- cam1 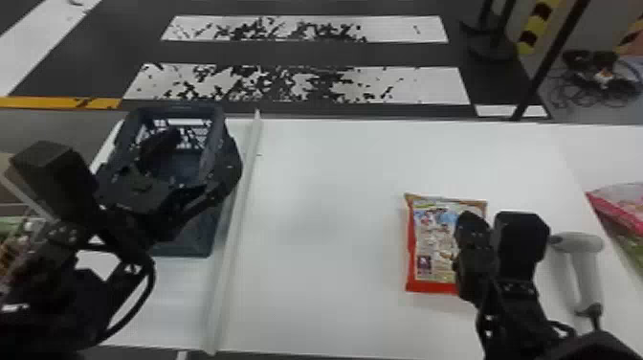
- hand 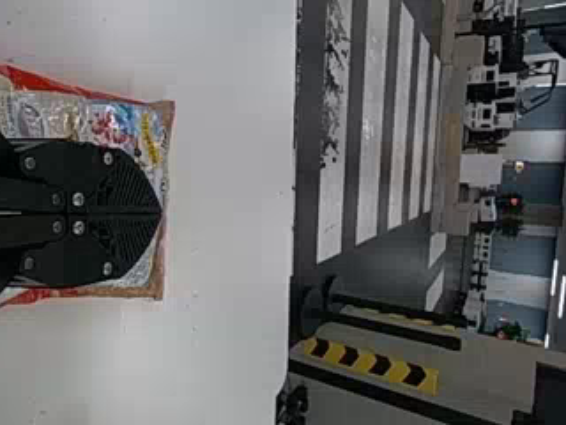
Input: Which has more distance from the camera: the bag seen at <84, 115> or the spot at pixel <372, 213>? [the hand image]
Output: the spot at pixel <372, 213>
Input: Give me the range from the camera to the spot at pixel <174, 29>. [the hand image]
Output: about 1.2 feet
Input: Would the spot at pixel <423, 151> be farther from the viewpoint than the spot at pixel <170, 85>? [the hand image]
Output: yes
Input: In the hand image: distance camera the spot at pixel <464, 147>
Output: about 28.4 feet
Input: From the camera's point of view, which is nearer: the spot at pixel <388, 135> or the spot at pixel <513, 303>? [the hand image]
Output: the spot at pixel <388, 135>
